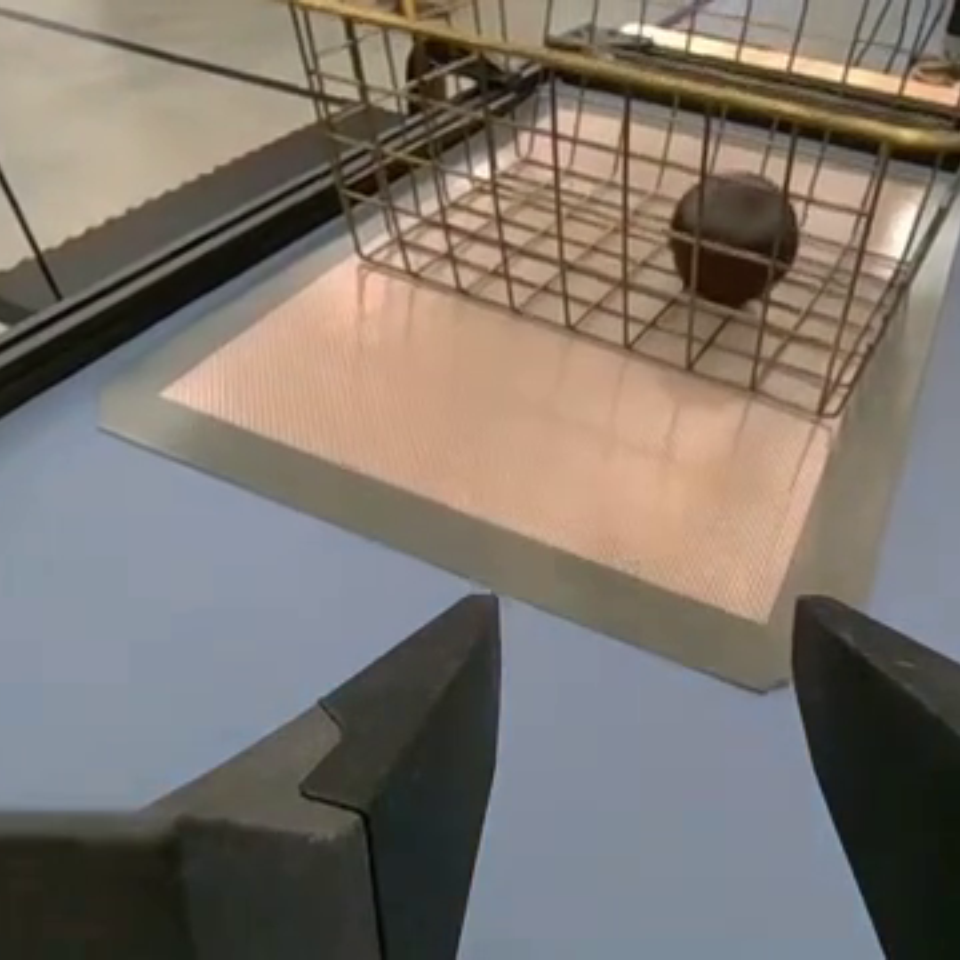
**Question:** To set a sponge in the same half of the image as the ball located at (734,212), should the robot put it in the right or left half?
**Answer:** right

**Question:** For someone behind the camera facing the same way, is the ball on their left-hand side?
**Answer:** no

